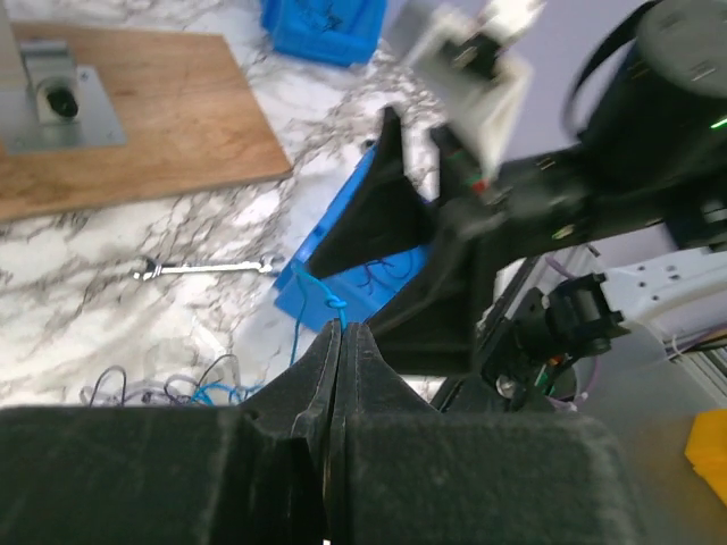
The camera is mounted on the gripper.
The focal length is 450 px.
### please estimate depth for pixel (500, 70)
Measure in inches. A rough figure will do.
Approx. 7 in

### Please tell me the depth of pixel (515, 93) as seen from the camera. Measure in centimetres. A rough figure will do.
Approx. 19 cm

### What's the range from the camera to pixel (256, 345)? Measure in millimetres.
Approx. 431 mm

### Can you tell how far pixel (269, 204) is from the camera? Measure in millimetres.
Approx. 512 mm

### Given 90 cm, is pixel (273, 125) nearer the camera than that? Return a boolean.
True

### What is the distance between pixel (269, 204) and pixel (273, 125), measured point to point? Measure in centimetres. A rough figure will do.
Approx. 13 cm

